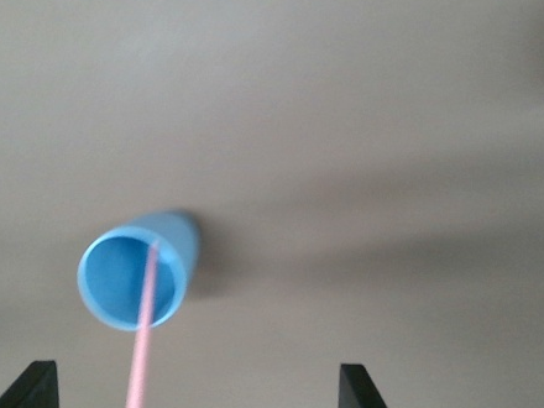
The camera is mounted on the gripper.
offset fingertips→the pink chopstick, gripper frame, all three axes
[centimeters] Answer in JSON. Count right and up and forward as positive. -> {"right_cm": -5.9, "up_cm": -10.4, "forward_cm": 16.5}
Determine if the end effector, advanced 10 centimeters along its pointing direction, would still be short of the blue cup. Answer in JSON. -> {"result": true}
Is the blue cup on the left or right of the gripper as seen in the photo? Answer in JSON. -> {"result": "left"}
